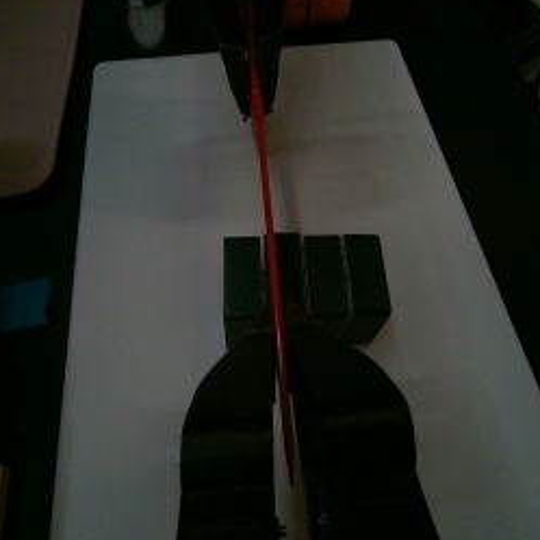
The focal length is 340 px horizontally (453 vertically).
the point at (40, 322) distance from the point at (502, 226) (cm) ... 31
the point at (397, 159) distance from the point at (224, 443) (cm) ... 23
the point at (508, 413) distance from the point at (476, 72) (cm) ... 22
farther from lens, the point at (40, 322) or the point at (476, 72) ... point at (476, 72)
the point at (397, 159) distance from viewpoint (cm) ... 25
